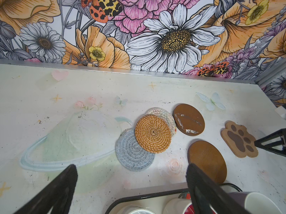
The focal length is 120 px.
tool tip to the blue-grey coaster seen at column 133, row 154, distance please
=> 23.9 centimetres
